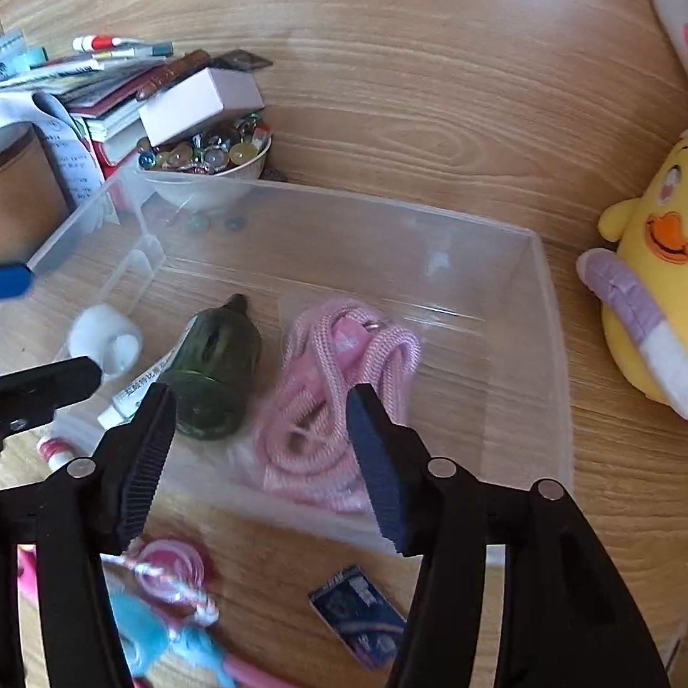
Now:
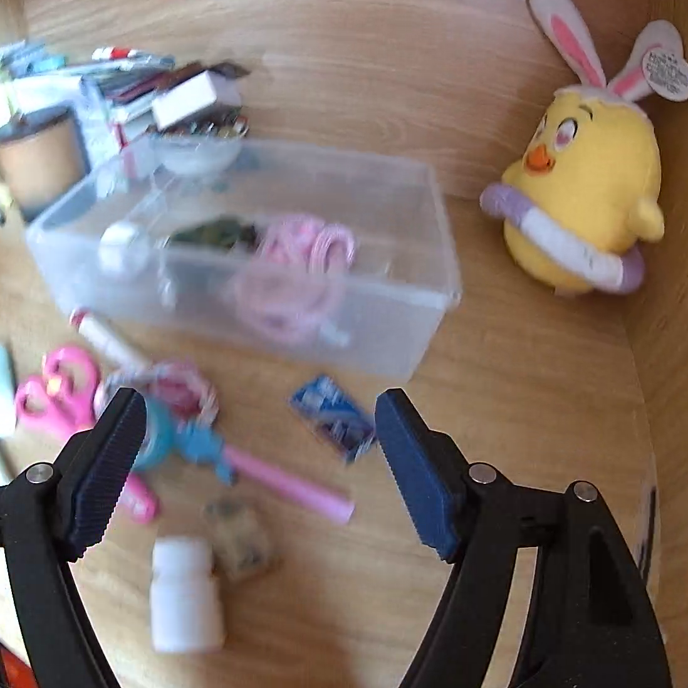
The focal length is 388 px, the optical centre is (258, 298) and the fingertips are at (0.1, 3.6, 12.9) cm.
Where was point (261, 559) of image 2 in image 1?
out of view
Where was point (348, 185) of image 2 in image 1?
[410, 243]
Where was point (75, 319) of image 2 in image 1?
[44, 451]
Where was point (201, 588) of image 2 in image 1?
out of view
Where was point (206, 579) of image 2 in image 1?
out of view
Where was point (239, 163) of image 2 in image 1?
[260, 196]
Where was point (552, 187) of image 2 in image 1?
[685, 289]
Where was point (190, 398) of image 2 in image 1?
[184, 596]
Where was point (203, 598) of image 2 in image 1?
out of view
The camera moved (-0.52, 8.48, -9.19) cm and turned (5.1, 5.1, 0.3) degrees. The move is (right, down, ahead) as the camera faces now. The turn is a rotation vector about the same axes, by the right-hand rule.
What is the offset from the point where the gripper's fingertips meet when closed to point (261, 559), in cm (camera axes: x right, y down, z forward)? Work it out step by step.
Same point in image 1: out of view, so can't triangulate
Depth by eye ≈ 14.2 cm
Right of the camera ≈ 0.1 cm
Down from the camera ≈ 11.4 cm
From the fingertips = (right, down, depth) − fingertips = (0.1, 11.4, 14.2) − (0.1, 3.6, 12.9) = (0.0, 7.8, 1.3) cm
Is that point where the fingertips would close? no
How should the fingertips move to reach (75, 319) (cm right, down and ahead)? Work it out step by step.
Same point in image 1: (44, 451)
Lens distortion: too large to triangulate
Depth by eye ≈ 25.0 cm
Right of the camera ≈ -12.8 cm
Down from the camera ≈ 1.5 cm
From the fingertips = (right, down, depth) − fingertips = (-12.8, 1.5, 25.0) − (0.1, 3.6, 12.9) = (-12.9, -2.1, 12.1) cm
Is that point where the fingertips would close? no
